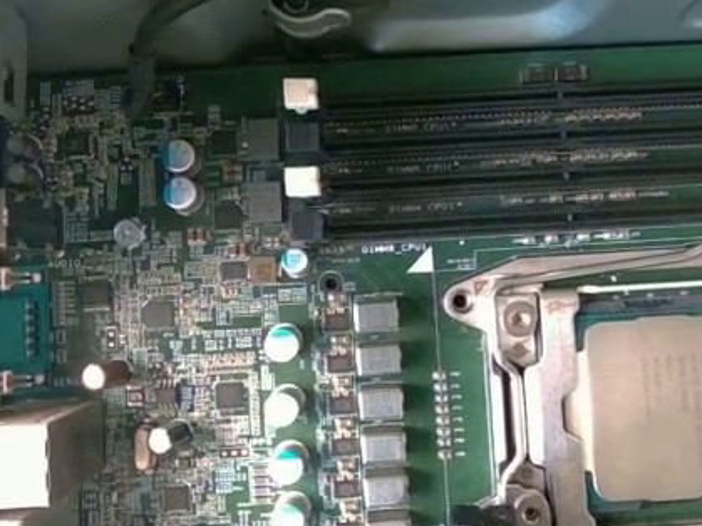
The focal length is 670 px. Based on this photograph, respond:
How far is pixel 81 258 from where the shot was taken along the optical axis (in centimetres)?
16.9

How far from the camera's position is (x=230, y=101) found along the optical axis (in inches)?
6.65

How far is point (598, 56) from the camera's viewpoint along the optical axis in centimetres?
16.5

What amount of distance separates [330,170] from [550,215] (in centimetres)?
5.6

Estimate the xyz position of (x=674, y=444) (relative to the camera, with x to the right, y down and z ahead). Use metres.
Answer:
(0.077, 0.043, 0.155)

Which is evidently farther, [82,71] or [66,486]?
[82,71]

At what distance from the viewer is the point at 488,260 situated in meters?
0.166

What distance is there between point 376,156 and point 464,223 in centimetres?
2.8

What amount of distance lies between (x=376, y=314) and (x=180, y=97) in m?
0.073

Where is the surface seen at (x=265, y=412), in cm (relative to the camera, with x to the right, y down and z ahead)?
(-2.1, 3.7, 16.7)

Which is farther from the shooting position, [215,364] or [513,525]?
[215,364]

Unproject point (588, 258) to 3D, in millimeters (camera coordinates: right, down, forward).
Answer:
(59, -1, 163)

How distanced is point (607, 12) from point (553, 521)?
0.397 ft

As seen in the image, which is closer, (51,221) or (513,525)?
(513,525)

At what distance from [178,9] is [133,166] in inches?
2.04

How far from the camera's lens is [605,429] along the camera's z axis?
0.512ft

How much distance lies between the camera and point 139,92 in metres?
0.148

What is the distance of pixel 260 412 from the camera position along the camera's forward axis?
16.7 cm

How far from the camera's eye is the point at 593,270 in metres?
0.161

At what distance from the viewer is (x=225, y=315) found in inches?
6.61

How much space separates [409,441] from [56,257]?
0.099 m
